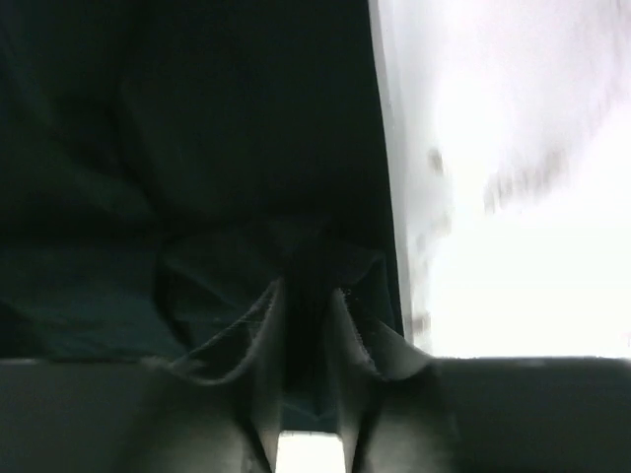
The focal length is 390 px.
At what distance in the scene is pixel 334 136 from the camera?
15.3cm

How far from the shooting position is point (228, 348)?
0.276 ft

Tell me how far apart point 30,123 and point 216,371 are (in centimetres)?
15.5

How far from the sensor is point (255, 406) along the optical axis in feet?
0.263

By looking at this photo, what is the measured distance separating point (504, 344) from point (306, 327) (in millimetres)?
107

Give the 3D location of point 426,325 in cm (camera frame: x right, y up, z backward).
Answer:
(5.8, -4.5, -19.6)

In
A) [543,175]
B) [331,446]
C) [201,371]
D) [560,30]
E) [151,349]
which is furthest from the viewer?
[331,446]

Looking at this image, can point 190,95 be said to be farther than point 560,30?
Yes

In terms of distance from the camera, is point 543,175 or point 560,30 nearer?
point 560,30

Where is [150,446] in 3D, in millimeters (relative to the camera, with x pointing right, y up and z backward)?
(-16, -21, -38)

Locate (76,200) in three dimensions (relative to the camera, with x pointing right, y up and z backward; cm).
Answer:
(-10.8, 1.7, -17.3)

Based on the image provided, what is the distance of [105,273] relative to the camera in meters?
0.176

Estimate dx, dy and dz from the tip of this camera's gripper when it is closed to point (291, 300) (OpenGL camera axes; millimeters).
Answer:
(-7, -5, -7)

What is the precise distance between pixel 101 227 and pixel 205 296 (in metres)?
0.059

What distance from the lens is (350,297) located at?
0.412 ft

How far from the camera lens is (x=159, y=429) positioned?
40mm

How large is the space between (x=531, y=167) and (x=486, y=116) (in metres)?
0.027

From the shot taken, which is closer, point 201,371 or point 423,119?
point 201,371

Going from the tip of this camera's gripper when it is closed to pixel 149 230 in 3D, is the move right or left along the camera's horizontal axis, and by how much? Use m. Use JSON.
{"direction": "left", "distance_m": 0.074}

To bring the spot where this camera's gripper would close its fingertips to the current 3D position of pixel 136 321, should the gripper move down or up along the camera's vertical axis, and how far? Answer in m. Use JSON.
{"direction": "down", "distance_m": 0.020}

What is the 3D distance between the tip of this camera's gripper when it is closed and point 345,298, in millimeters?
29

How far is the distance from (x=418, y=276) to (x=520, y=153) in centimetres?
6.9

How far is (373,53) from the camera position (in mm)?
139

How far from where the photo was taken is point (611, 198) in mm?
148

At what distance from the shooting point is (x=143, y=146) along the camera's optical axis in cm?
16.2

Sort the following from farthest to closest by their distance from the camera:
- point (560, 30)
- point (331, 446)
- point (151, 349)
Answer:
point (331, 446) > point (151, 349) > point (560, 30)
